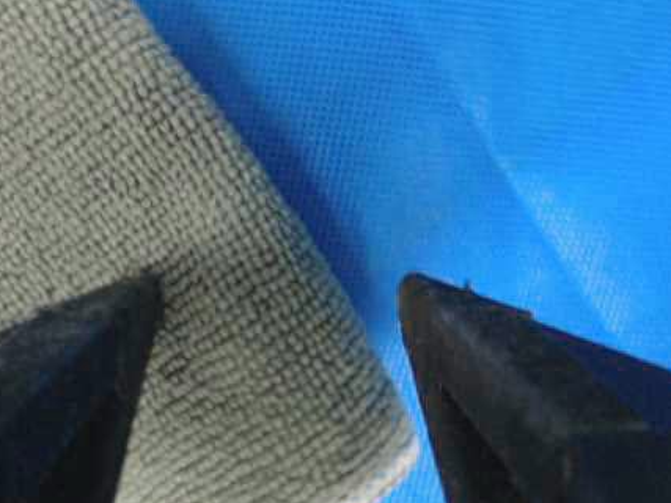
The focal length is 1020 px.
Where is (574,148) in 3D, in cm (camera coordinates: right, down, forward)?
(4.0, -1.7, 17.3)

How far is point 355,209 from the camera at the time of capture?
0.165 meters

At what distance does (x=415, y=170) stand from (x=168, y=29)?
4.5 centimetres

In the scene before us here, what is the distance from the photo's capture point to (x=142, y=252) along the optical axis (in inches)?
6.40

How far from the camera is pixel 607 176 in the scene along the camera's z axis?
175mm

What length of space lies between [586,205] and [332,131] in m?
0.046

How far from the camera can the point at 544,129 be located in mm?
171

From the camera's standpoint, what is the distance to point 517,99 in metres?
0.169

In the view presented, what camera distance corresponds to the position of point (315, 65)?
0.161 meters

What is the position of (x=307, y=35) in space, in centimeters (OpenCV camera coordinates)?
(-0.4, -3.4, 16.0)

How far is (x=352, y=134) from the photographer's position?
0.164 metres

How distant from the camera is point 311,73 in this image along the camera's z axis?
16.1cm

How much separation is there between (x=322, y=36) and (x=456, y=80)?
23mm

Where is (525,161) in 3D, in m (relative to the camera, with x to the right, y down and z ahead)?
(0.031, -0.015, 0.171)

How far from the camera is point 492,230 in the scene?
0.171 meters
